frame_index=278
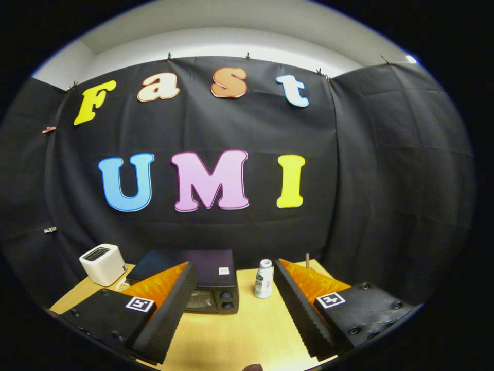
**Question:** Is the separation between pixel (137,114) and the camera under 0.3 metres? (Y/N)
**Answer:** N.

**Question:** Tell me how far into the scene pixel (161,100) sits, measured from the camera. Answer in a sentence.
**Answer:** Pixel (161,100) has a depth from the camera of 0.76 metres.

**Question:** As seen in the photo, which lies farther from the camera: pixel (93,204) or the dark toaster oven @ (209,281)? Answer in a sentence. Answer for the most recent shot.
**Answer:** Checking pixel (93,204) against the dark toaster oven @ (209,281), the farther from the camera turns out to be pixel (93,204).

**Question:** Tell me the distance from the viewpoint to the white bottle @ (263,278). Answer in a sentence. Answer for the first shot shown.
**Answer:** The photo places the white bottle @ (263,278) at a depth of 0.49 metres.

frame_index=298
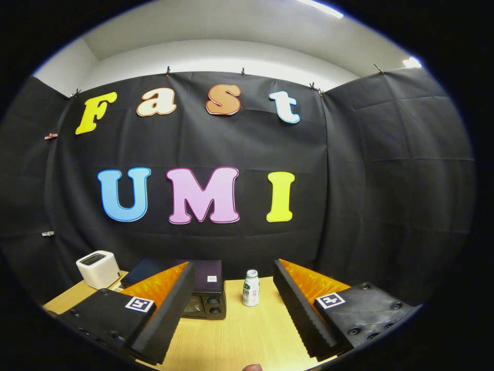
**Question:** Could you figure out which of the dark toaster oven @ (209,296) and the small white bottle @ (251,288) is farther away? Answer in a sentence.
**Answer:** Of the dark toaster oven @ (209,296) and the small white bottle @ (251,288), the camera is farther from the small white bottle.

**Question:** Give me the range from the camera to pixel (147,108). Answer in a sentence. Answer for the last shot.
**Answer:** Pixel (147,108) appears at a camera distance of 0.82 metres.

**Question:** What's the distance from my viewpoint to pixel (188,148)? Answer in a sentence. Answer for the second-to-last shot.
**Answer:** The scene depth at pixel (188,148) is 0.80 metres.

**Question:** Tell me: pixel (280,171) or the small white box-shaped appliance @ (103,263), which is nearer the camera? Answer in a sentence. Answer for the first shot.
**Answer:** Of the two, pixel (280,171) and the small white box-shaped appliance @ (103,263), the one nearest the camera is the small white box-shaped appliance @ (103,263).

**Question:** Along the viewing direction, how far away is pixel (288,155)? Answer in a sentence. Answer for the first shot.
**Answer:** Pixel (288,155) has a depth from the camera of 0.90 metres.

